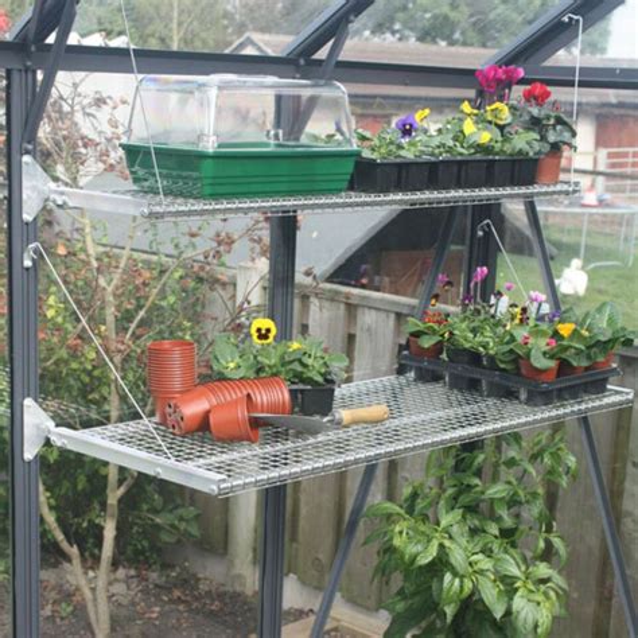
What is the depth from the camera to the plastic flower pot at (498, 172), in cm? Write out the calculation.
Opposite edges: (500, 158), (500, 187)
Physical span across the view ~ 7.4 cm
Apparent span = 187 - 158 = 29 px
Focal length ~ 1300 px
Distance from the camera = focal length * physical span / apparent span = 1300 * 7.4 / 29 = 331.7 cm
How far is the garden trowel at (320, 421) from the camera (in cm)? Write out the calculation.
Opposite edges: (252, 422), (390, 413)
Physical span across the view ~ 30.4 cm
Apparent span = sqrt((390 - 252)**2 + (422 - 413)**2) = 138 px
Distance from the camera = focal length * physical span / apparent span = 1300 * 30.4 / 138 = 286.4 cm
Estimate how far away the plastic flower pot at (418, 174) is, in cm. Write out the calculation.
Opposite edges: (400, 176), (432, 176)
Physical span across the view ~ 7.6 cm
Apparent span = 432 - 400 = 32 px
Distance from the camera = focal length * physical span / apparent span = 1300 * 7.6 / 32 = 308.8 cm
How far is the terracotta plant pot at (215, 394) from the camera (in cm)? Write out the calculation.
Opposite edges: (165, 420), (288, 388)
Physical span across the view ~ 26.6 cm
Apparent span = sqrt((288 - 165)**2 + (420 - 388)**2) = 127 px
Distance from the camera = focal length * physical span / apparent span = 1300 * 26.6 / 127 = 272.3 cm
